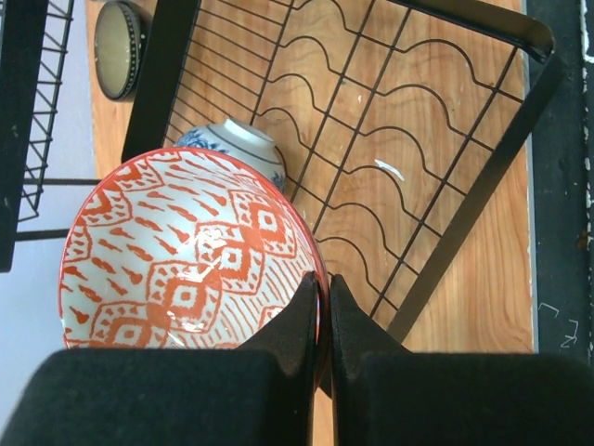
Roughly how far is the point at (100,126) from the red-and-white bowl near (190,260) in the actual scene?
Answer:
63.1 cm
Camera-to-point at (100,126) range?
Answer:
72.1 cm
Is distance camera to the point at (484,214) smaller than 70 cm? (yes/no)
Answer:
Yes
